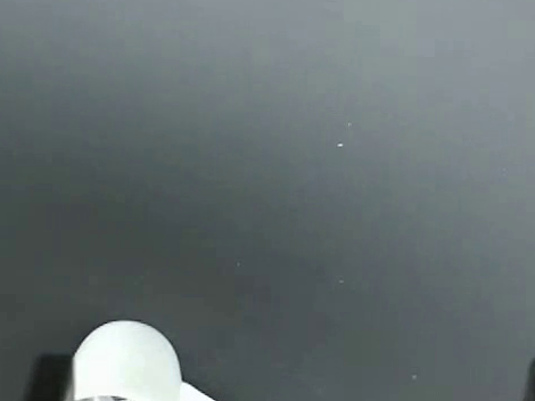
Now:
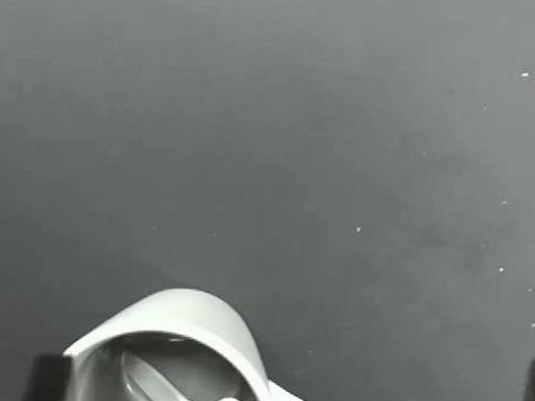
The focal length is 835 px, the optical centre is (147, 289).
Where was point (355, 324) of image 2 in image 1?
[246, 330]
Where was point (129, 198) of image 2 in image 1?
[72, 262]
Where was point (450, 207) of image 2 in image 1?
[302, 243]
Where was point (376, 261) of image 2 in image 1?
[255, 285]
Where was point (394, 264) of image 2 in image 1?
[268, 286]
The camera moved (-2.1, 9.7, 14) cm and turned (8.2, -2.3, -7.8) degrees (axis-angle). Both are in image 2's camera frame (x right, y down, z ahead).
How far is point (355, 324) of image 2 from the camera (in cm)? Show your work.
Same point in image 1: (246, 330)
Lens distortion: small
Without the rotation = (246, 330) rotated by (-8.2, 2.3, 7.8) degrees = (267, 468)
Shift in y = 468 − 324 = 144 px
Pixels from centre = 468 − 289 = 179 px
Depth = (focal length × move down − pixels from centre × move ahead) / shift = (835 × 9.7 − 179 × 14) / 144 = (8099.5 − 2506) / 144 = 5593.5 / 144 = 38.8 cm
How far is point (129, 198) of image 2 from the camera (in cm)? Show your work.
Same point in image 1: (72, 262)
Lens distortion: small
Without the rotation = (72, 262) rotated by (-8.2, 2.3, 7.8) degrees = (102, 374)
Shift in y = 374 − 198 = 176 px
Pixels from centre = 374 − 289 = 85 px
Depth = (focal length × move down − pixels from centre × move ahead) / shift = (835 × 9.7 − 85 × 14) / 176 = (8099.5 − 1190) / 176 = 6909.5 / 176 = 39.3 cm
